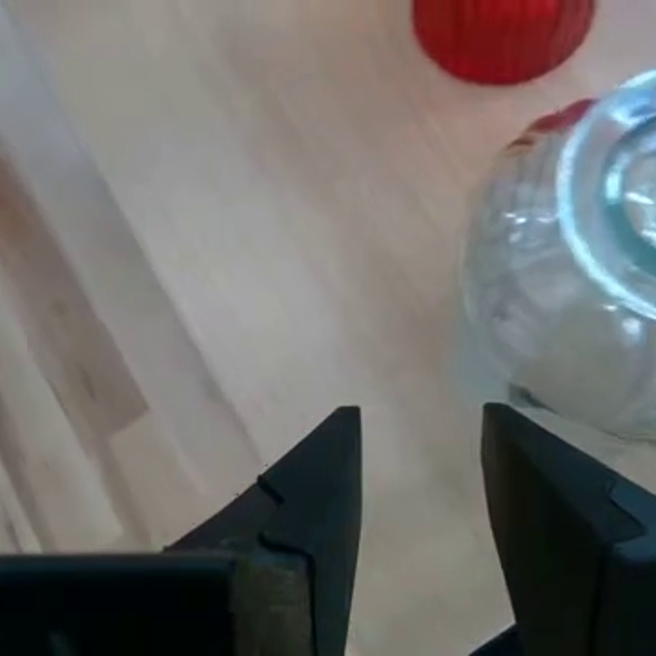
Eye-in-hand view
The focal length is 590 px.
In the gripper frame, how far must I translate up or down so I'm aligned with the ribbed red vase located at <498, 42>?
0.073 m up

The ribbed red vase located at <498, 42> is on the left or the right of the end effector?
Right

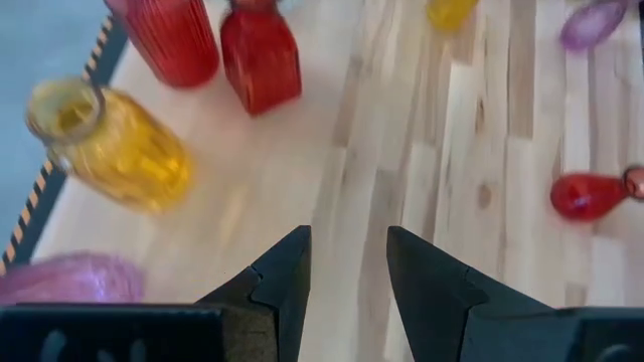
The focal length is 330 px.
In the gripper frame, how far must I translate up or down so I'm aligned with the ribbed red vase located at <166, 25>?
0.081 m up

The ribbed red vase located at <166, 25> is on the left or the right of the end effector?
Left

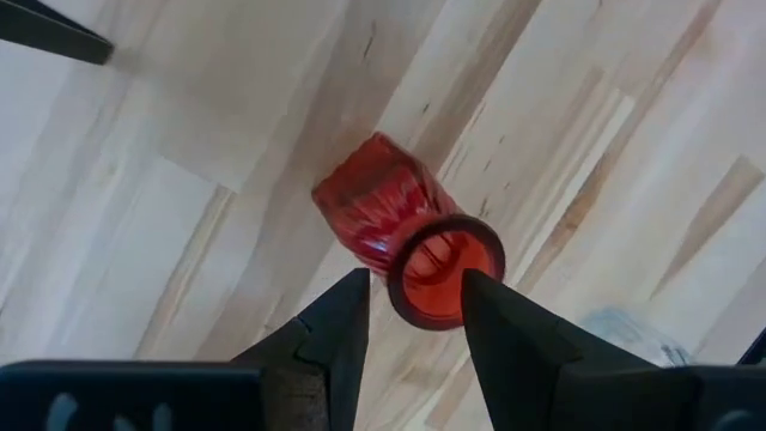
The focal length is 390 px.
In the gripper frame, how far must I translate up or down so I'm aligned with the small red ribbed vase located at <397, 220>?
0.008 m up

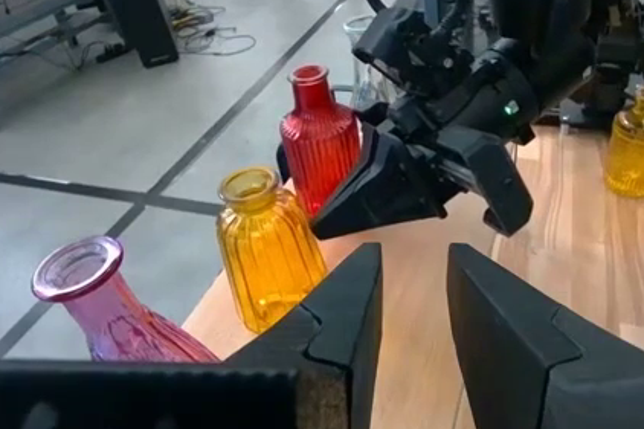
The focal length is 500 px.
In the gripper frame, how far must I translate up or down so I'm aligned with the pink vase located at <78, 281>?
0.048 m down

